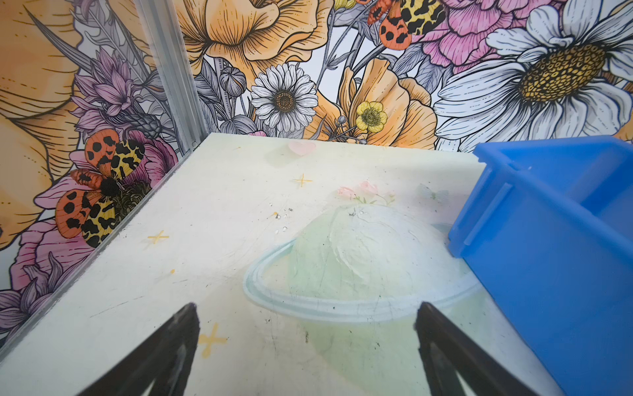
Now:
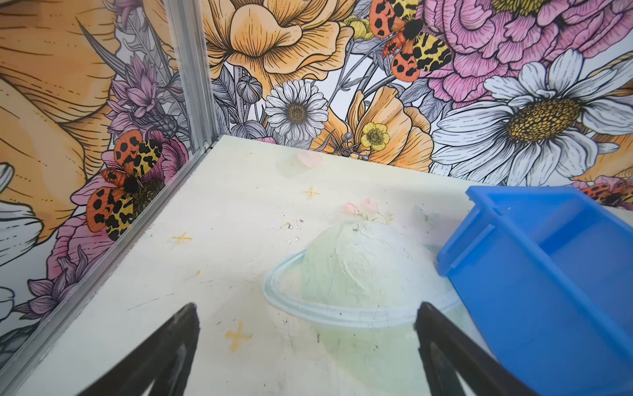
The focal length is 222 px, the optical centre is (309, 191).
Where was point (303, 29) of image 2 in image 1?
[279, 6]
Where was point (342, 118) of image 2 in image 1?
[333, 100]
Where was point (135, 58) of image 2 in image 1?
[103, 53]
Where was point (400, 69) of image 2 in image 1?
[389, 37]
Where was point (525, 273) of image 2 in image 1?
[558, 237]
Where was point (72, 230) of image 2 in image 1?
[39, 235]
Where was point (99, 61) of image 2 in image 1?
[57, 54]
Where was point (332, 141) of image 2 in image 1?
[325, 127]
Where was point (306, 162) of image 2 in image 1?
[297, 151]
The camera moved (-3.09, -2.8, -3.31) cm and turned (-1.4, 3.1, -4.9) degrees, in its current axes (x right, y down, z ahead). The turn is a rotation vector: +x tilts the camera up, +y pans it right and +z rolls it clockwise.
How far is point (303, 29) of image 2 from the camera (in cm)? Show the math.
Same point in image 1: (279, 6)
Lens distortion: small, but non-square pixels can throw off triangulation
Depth by eye ≈ 36.7 cm
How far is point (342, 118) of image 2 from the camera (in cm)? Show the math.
Same point in image 1: (333, 100)
Lens distortion: small, but non-square pixels can throw off triangulation
Depth by eye ≈ 44.8 cm
